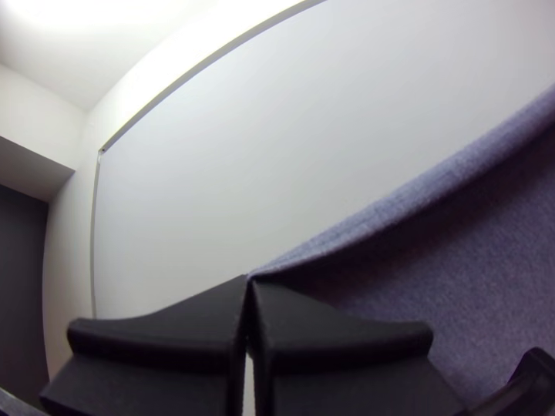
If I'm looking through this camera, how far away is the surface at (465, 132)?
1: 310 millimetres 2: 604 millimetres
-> 1
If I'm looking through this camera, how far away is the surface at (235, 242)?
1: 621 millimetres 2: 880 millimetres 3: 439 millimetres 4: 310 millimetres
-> 3
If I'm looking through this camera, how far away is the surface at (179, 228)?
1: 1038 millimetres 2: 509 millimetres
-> 2
